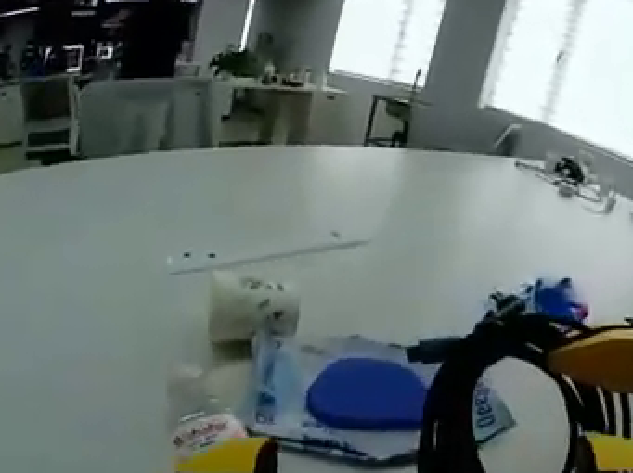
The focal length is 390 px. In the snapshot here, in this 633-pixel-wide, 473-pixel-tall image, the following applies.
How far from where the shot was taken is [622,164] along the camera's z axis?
1.77m

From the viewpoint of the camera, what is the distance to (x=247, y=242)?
1.828ft

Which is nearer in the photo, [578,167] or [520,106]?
[578,167]

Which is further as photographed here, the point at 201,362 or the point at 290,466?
the point at 201,362

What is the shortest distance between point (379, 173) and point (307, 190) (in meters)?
0.26

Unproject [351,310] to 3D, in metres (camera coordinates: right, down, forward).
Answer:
(0.038, 0.082, 0.432)

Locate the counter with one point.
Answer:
[82, 294]

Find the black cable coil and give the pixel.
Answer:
[502,444]

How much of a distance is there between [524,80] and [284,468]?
2.88 m

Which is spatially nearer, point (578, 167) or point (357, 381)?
point (357, 381)

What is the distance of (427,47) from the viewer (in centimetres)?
316.8

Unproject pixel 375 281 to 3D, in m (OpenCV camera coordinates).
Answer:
(0.075, 0.057, 0.494)

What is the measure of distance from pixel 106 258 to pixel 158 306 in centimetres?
14.4

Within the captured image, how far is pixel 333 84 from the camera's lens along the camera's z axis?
14.581 feet

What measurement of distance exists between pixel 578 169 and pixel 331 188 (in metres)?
1.35

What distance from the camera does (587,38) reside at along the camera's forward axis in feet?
6.12

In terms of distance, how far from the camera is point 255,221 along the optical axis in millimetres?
622

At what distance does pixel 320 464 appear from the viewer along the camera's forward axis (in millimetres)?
249

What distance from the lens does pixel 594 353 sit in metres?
0.13
